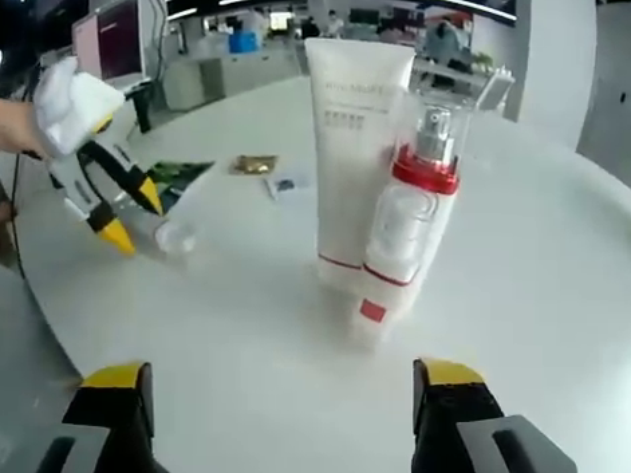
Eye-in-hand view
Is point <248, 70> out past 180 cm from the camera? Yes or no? Yes
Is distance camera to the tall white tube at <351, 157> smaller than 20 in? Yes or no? Yes
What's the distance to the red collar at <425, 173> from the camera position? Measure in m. 0.137 m or so.
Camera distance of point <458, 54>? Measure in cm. 301.6 cm from the camera.
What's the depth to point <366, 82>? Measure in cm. It's roughly 13.8 cm from the lens.
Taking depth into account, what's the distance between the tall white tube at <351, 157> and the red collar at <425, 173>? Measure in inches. Close to 1.9 in.
